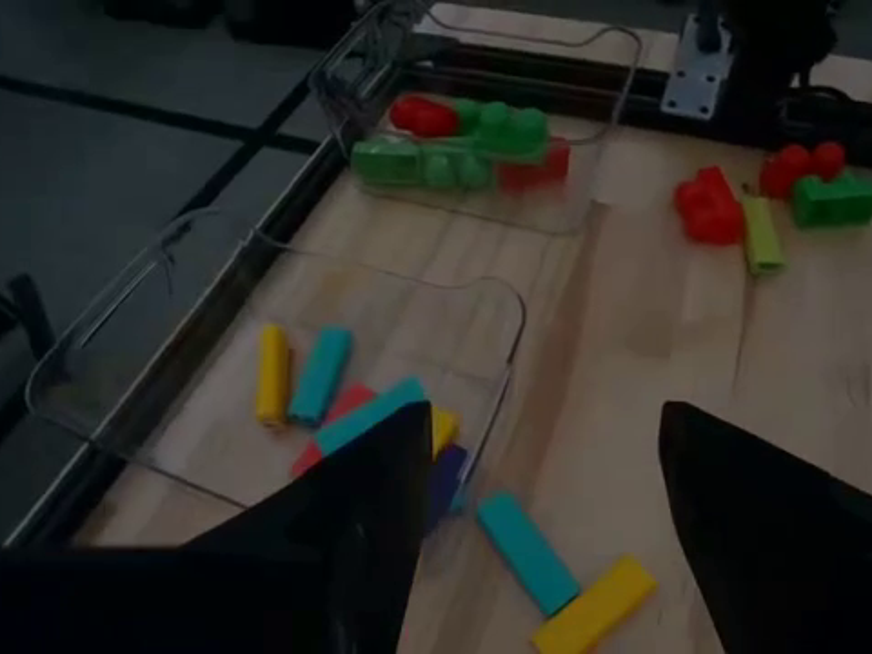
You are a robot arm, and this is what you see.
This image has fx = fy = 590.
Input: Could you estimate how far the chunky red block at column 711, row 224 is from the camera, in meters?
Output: Looks like 0.485 meters.
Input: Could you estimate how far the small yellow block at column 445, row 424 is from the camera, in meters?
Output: Looks like 0.391 meters.
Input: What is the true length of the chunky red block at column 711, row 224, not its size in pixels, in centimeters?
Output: Around 6.4 centimeters, longest side.
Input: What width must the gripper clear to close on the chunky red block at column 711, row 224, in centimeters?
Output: About 4.4 centimeters.
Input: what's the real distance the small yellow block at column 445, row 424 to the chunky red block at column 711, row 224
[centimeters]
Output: Estimated: 27.5 centimeters.
